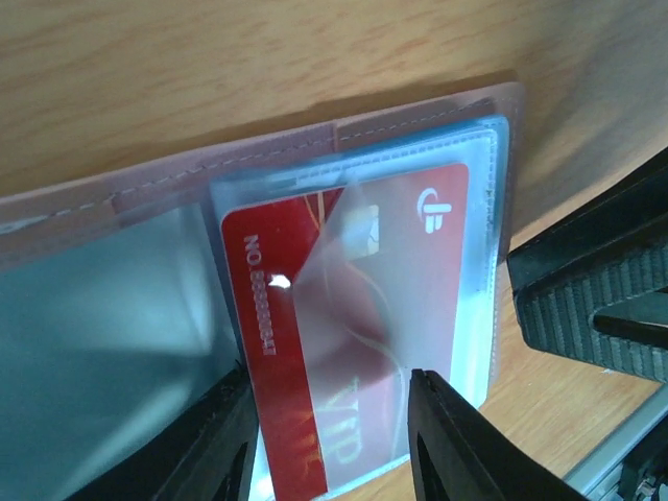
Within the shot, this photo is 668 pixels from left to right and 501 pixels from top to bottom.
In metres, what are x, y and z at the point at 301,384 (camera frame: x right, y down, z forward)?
(-0.007, 0.031, 0.093)

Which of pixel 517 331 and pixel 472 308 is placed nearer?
pixel 472 308

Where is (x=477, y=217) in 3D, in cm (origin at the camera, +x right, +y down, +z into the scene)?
(3.7, -0.7, 10.1)

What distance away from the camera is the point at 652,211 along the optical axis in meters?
0.101

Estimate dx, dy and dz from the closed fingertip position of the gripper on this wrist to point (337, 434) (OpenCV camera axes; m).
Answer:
(0.001, 0.014, 0.009)

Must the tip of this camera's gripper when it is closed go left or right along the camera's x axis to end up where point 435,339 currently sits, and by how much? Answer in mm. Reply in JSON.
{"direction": "right", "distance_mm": 27}

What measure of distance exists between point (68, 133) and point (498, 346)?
0.481ft

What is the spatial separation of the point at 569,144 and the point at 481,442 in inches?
4.16

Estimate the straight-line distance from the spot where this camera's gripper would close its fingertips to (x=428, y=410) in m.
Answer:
0.024

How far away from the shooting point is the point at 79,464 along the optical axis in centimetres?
8.5

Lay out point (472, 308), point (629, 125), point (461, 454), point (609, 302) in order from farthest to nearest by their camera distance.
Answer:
point (629, 125) → point (472, 308) → point (609, 302) → point (461, 454)

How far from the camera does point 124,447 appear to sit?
0.292ft

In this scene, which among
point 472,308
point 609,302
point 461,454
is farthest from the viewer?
point 472,308

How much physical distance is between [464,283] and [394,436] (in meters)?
0.048

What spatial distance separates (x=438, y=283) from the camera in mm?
102

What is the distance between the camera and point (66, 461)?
0.084 metres

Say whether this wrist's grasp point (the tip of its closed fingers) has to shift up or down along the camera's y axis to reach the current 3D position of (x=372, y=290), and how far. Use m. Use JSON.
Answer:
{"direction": "up", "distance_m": 0.024}

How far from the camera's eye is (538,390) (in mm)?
185

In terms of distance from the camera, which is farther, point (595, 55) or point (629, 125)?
point (629, 125)

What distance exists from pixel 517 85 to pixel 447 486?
9.7 cm

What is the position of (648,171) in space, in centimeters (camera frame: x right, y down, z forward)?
(7.9, -1.9, 10.1)

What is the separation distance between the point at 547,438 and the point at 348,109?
212 millimetres

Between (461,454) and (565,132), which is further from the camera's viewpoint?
(565,132)

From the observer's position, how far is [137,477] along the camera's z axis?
0.053 metres

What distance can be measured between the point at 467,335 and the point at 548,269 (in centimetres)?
2.9

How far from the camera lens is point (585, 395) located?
215mm

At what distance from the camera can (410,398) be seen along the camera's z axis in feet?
0.318
